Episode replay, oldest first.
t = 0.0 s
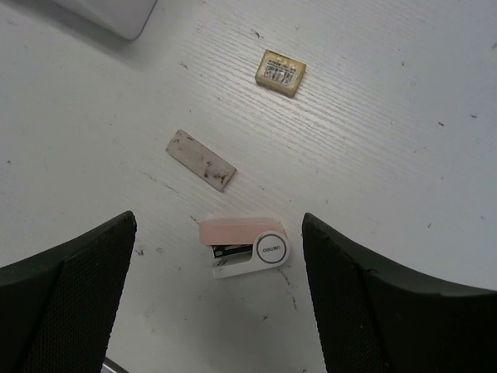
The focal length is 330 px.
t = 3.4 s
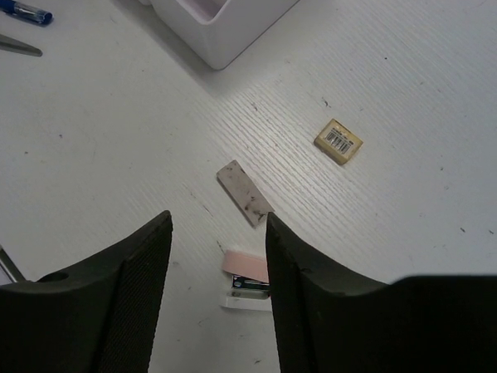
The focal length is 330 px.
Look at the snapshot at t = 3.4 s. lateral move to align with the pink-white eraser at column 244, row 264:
right: 16 millimeters
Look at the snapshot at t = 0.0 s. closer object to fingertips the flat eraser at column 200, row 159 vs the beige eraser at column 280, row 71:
the flat eraser
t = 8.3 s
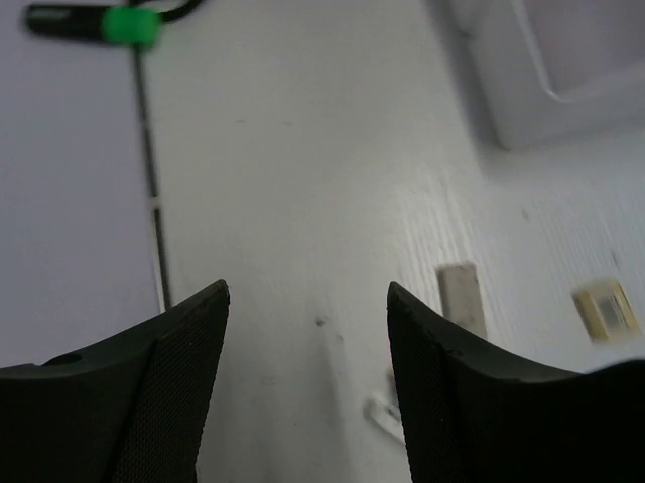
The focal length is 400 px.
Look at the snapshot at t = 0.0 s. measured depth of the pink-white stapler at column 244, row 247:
235 millimeters
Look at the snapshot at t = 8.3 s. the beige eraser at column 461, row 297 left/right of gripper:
right
